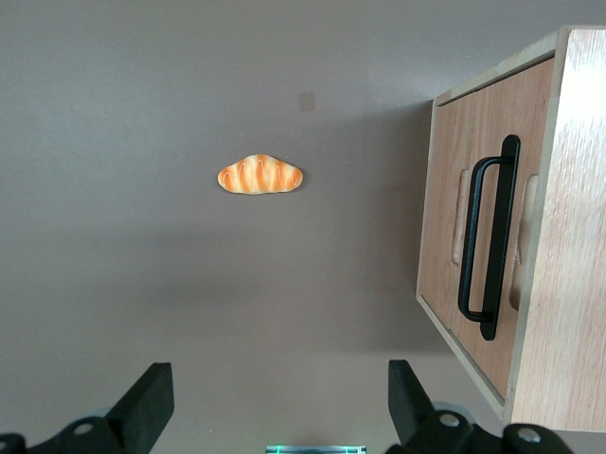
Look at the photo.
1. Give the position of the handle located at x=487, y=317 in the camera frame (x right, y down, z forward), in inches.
[7.2, 3.4, 14.5]
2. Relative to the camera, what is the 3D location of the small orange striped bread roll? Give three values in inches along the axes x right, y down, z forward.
[-2.9, -3.6, 22.9]
